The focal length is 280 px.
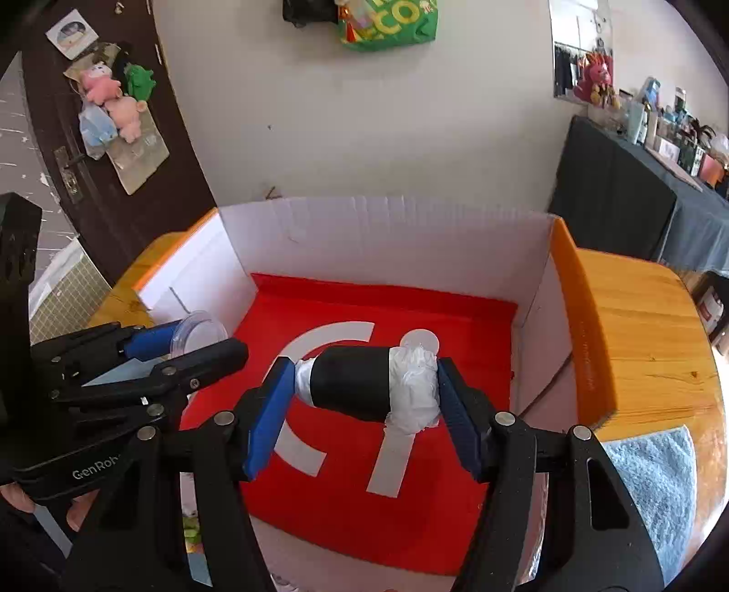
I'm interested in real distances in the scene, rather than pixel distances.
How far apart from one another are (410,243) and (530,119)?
1024mm

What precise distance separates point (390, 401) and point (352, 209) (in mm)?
127

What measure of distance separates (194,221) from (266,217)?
134.7 centimetres

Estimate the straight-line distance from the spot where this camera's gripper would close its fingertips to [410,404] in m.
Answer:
0.04

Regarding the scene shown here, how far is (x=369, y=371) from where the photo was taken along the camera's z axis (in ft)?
0.35

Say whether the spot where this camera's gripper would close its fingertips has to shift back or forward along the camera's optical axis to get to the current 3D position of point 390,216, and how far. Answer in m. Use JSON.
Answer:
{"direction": "forward", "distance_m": 0.049}

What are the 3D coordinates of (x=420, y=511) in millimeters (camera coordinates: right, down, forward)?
(33, 126, 123)

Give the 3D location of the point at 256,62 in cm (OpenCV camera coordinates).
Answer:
(-41.7, -90.3, 77.3)

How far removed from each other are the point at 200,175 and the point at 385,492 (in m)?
1.57

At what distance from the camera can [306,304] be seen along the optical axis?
0.25 meters

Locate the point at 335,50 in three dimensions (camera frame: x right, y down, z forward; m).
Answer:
(-0.097, -0.859, 0.725)

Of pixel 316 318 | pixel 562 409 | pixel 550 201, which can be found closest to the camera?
pixel 562 409

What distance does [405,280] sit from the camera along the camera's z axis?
0.21 meters

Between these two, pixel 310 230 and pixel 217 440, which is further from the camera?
pixel 310 230

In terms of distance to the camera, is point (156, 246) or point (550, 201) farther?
point (550, 201)

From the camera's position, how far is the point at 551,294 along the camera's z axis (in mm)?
141

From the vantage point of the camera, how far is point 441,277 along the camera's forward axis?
0.20m

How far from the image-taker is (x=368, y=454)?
15.5cm

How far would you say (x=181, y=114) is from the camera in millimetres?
963

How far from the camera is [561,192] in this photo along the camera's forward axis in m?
0.88

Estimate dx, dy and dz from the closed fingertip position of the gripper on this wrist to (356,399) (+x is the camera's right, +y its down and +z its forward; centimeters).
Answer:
(-0.3, 0.5, -2.5)

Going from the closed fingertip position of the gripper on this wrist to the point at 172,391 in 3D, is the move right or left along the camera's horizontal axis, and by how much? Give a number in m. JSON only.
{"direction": "left", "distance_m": 0.070}

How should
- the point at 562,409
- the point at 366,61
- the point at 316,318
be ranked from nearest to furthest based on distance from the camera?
the point at 562,409 → the point at 316,318 → the point at 366,61

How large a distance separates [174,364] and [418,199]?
0.508 ft

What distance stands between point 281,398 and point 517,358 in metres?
0.17

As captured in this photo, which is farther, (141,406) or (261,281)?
(261,281)

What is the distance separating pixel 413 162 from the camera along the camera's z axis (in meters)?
1.03
